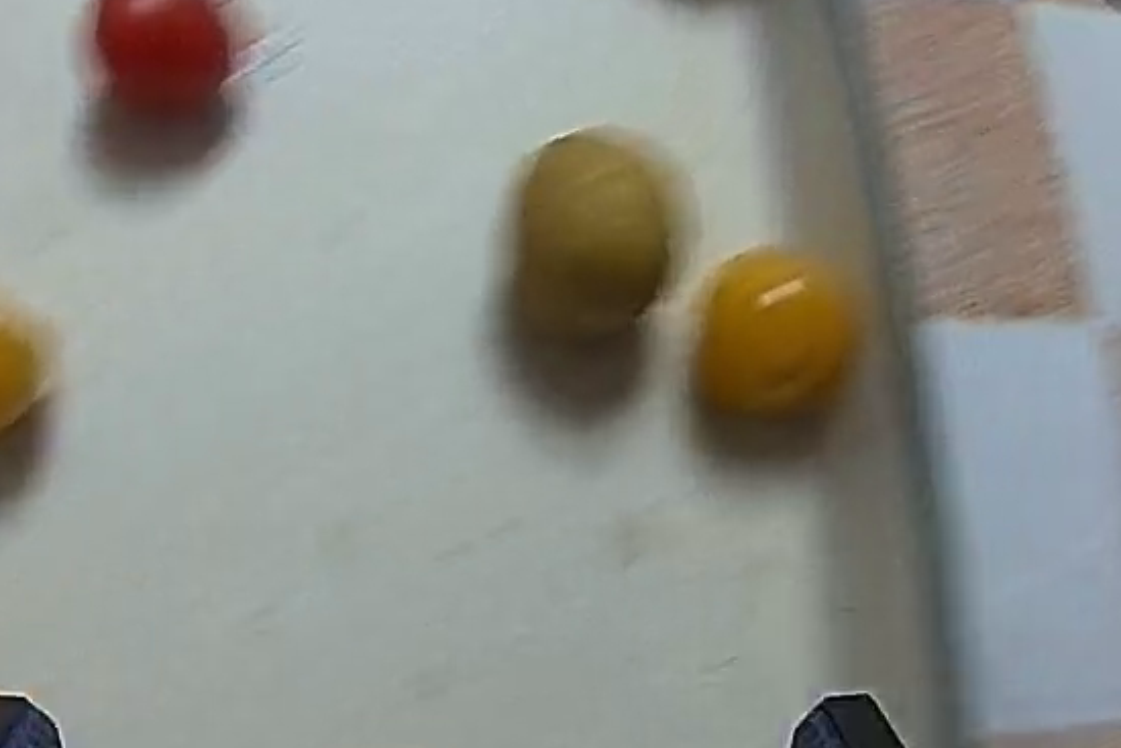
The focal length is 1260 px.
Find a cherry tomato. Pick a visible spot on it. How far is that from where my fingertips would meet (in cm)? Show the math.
Where the fingertips would meet: at (425, 711), depth ≈ 13.1 cm
Cherry tomato: at (162, 35), depth ≈ 17.6 cm
Forward = object depth − fingertip depth = 17.6 − 13.1 = 4.5 cm
Right of the fingertips ≈ -3.9 cm
Down from the fingertips ≈ -8.6 cm
Distance = √(forward² + right² + down²) = √(4.5² + (-3.9)² + (-8.6)²) = 10.5 cm
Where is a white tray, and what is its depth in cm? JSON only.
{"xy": [420, 661], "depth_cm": 16.6}
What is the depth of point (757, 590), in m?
0.173
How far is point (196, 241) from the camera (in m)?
0.184
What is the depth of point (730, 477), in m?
0.178
